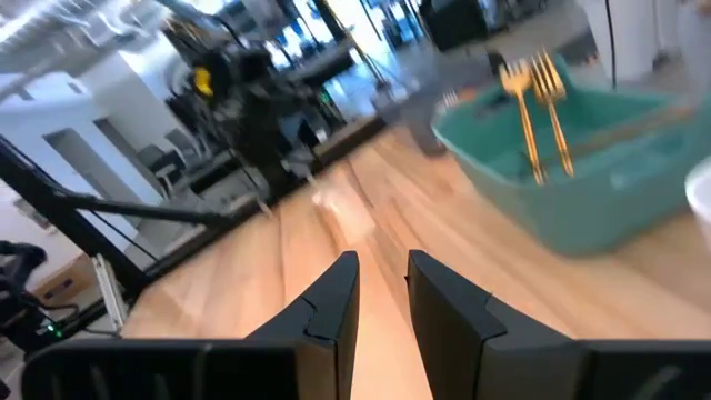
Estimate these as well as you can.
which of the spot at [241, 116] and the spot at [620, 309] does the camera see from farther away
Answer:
the spot at [241, 116]
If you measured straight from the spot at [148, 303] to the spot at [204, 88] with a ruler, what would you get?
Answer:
401 millimetres
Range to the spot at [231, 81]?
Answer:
522 millimetres
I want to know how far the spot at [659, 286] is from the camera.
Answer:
211 millimetres
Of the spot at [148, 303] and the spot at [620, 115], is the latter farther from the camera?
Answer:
no
